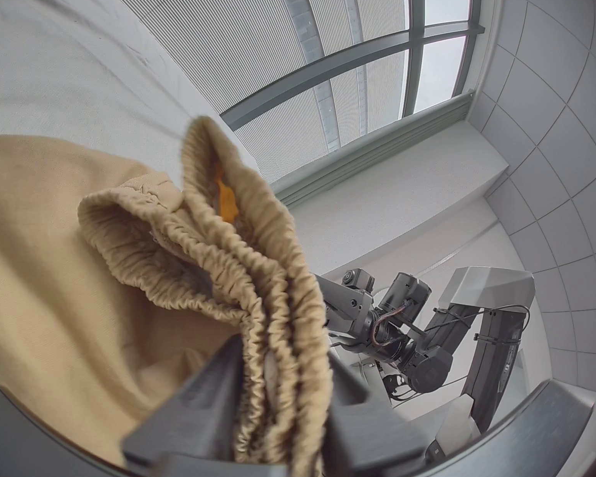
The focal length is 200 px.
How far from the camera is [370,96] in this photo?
1359mm

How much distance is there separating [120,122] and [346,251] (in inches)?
73.46

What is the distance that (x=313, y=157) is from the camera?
169.0 centimetres

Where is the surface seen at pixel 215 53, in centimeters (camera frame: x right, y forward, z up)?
(-39.8, 74.4, 97.8)

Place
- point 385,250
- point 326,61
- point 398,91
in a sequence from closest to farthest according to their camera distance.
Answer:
point 326,61 < point 398,91 < point 385,250

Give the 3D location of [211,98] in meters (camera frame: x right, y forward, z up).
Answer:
(-0.495, 0.958, 0.838)

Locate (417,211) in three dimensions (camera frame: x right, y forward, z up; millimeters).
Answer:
(1183, 1833, 251)

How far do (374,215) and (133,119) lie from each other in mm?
1949

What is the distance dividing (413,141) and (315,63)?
1.403 meters

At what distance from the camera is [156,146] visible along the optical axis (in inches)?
10.60

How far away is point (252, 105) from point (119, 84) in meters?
1.035

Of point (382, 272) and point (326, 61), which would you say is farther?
point (382, 272)

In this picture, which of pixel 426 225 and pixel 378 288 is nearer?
pixel 426 225

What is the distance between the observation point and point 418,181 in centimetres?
187.6

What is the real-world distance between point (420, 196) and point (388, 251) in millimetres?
718

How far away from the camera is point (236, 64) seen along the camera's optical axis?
0.851 meters

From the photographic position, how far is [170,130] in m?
0.335

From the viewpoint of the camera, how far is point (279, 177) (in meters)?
1.725

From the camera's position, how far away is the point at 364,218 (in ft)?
6.260

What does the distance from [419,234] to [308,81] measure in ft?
6.610

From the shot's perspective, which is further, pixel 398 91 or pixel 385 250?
pixel 385 250

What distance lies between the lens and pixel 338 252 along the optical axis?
6.238 ft

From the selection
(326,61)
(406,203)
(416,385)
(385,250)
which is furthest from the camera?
(385,250)
